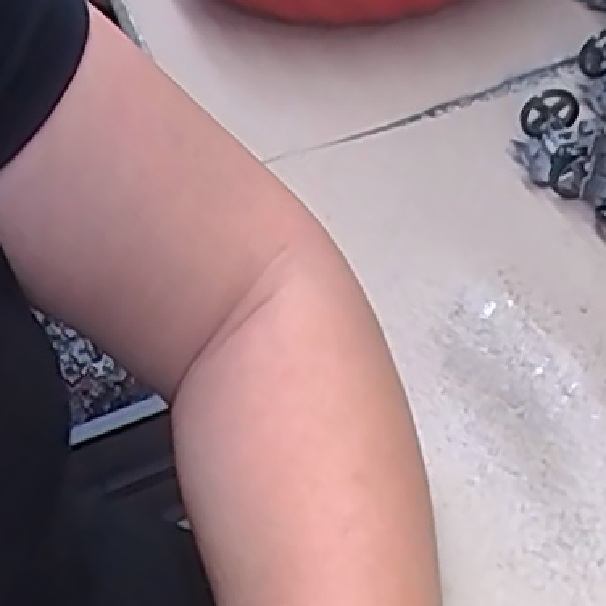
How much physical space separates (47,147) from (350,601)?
0.153m

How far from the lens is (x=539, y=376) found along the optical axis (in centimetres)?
35.5

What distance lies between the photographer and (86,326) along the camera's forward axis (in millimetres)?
312

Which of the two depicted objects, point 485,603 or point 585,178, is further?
point 585,178

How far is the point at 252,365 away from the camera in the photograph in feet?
0.948

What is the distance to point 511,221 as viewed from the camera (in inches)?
16.50

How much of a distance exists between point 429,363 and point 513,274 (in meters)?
0.057

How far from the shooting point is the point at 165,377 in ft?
1.036

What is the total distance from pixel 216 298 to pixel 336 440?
5.9 centimetres

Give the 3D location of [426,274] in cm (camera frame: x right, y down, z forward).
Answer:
(5.3, -1.2, 39.3)

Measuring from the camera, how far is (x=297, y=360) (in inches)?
11.48

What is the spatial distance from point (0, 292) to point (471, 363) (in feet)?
0.597

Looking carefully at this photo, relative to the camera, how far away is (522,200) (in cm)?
42.5

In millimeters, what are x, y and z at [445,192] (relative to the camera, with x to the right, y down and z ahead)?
(70, -54, 441)

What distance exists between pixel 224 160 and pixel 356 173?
16.8 centimetres

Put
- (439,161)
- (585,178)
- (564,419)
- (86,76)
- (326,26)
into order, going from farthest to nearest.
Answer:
(326,26) → (439,161) → (585,178) → (564,419) → (86,76)

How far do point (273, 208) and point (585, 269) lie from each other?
0.155 m

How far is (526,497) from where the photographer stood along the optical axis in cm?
32.3

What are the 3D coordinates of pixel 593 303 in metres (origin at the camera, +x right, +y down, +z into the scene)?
(0.119, 0.000, 0.373)

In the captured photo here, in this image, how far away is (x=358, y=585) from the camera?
0.260 metres

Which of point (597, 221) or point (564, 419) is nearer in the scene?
point (564, 419)

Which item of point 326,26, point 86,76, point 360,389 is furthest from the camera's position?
point 326,26

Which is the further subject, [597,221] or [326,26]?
[326,26]
